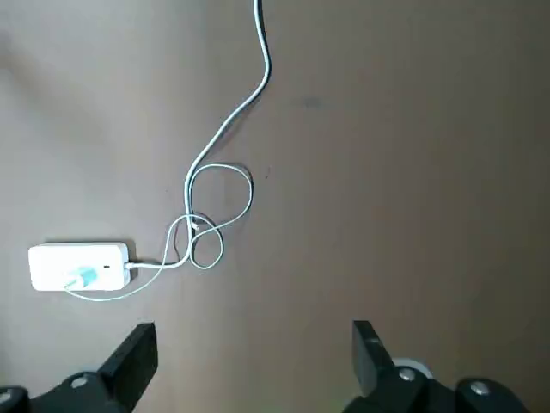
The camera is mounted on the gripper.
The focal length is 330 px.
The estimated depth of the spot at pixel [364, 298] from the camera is 64.3 centimeters.
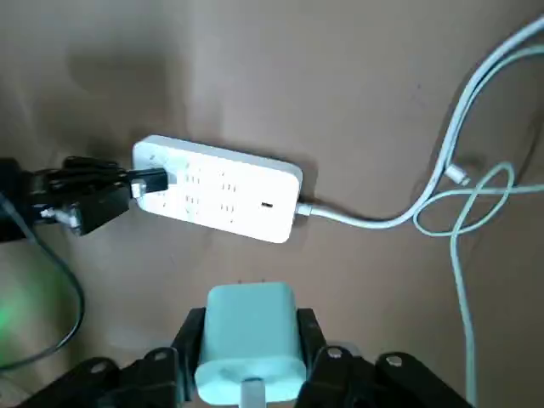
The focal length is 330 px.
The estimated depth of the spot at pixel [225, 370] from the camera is 12.1 centimeters.
